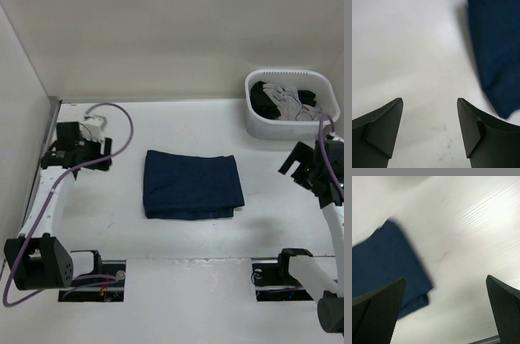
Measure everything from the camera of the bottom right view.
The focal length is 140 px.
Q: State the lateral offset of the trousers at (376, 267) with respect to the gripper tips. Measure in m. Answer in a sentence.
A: The arm's lateral step to align the jaws with the trousers at (376, 267) is 0.211 m to the left.
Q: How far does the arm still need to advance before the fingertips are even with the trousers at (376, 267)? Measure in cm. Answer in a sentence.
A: The axial distance from the jaws to the trousers at (376, 267) is 16.5 cm.
